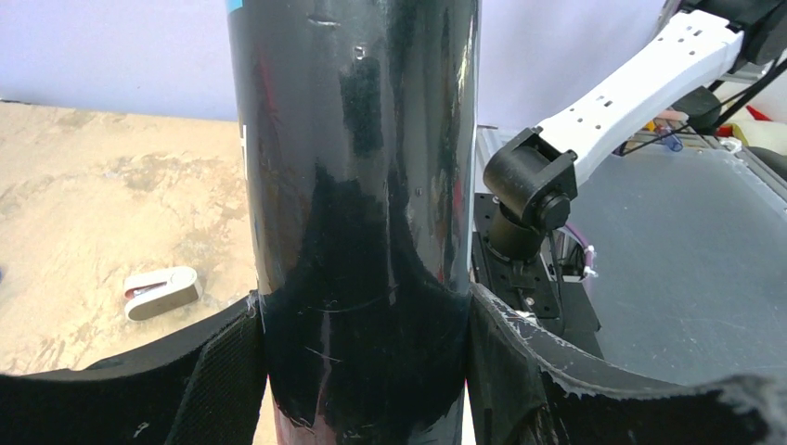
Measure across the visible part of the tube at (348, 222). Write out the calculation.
Physical size ≈ 5.6 cm
Endpoints: (251, 222), (470, 222)
Size in pixels = 470 - 251 = 219 px
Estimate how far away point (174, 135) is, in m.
0.590
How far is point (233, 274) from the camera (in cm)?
42.4
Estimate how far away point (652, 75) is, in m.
0.367
